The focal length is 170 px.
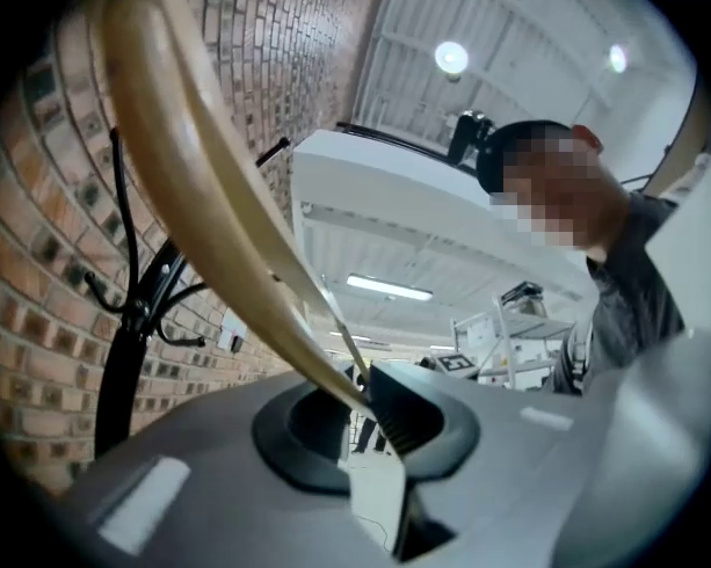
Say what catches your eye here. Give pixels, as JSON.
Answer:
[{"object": "hanger", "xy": [205, 195]}, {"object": "rack", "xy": [129, 323]}]

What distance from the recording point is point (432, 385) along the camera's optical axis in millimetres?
73

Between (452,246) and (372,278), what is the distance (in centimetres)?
108.7

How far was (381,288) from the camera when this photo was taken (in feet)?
7.36

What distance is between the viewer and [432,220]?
50.66 inches

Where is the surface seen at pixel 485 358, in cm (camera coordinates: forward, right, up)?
(122.3, 109.9, -64.9)

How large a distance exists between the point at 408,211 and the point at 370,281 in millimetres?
1075

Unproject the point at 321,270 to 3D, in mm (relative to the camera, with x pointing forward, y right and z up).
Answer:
(2874, -560, 222)

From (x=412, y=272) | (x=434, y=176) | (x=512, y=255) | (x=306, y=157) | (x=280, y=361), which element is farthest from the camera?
(x=412, y=272)

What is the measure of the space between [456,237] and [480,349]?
1026mm

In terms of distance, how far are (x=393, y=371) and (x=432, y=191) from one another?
130.9 centimetres

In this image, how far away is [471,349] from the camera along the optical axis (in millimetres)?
1387

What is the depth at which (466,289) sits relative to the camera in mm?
2774

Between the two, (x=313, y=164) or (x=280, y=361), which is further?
(x=280, y=361)

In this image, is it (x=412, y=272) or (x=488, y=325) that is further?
(x=412, y=272)

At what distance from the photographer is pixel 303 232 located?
73.69 inches

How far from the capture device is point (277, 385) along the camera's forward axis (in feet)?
0.24

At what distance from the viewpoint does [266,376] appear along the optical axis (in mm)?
1471
